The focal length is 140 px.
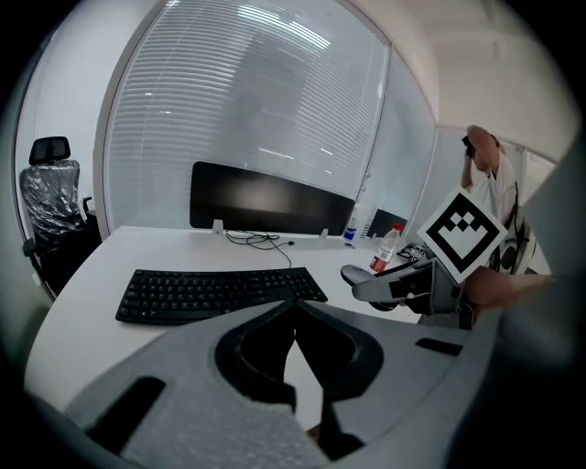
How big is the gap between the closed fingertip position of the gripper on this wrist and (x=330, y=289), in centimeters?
30.9

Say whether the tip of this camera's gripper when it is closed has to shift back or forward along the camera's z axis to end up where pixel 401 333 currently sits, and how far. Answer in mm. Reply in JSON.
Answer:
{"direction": "back", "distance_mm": 62}

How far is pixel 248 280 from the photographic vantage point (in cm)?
30.3

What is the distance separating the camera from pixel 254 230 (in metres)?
0.568

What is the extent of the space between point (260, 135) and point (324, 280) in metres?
0.571

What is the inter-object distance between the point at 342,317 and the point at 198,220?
54.0 cm

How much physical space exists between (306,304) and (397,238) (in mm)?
510

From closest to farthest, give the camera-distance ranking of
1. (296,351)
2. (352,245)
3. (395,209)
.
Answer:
(296,351) < (352,245) < (395,209)

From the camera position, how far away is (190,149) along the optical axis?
37.0 cm

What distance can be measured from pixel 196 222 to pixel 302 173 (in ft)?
1.587

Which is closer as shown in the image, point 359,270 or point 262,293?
point 359,270

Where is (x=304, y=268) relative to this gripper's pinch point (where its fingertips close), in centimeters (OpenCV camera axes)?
(2.4, 5.1, 30.2)

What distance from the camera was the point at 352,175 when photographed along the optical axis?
732 millimetres

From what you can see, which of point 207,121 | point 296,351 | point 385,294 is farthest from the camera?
point 207,121

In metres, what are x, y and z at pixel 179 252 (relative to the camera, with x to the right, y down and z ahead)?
(-0.334, 0.052, 0.335)

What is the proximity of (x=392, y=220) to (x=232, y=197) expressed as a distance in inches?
51.65

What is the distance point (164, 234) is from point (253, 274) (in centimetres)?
37.1

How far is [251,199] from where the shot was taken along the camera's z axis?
0.505m

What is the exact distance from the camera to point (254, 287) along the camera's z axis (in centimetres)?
29.1

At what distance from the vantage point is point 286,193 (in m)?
0.560

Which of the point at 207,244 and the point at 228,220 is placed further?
the point at 228,220

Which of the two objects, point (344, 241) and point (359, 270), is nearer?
point (359, 270)

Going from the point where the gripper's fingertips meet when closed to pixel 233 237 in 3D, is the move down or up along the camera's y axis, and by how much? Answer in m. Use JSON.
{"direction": "up", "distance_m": 0.041}

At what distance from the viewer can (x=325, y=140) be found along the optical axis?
0.576 metres

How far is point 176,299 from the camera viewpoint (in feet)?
0.645

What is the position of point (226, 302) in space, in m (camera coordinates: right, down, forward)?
(-0.128, 0.131, 0.234)

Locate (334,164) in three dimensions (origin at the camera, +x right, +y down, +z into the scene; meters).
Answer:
(0.210, -0.360, 0.652)
